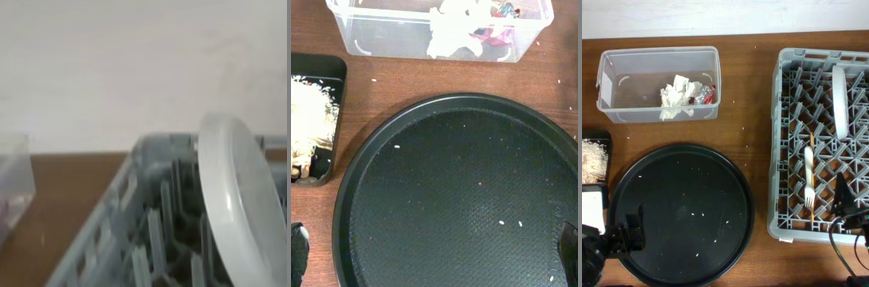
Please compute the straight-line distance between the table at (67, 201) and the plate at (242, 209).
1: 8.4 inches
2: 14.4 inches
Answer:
2
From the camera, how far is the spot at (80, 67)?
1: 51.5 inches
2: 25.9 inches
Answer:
2
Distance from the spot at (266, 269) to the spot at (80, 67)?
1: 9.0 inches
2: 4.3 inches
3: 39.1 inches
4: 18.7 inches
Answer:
4
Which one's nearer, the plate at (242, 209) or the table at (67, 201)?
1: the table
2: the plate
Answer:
2
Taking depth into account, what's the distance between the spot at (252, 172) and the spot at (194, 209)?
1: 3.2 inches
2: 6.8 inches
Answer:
2
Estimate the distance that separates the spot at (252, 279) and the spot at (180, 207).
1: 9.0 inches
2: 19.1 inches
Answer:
1
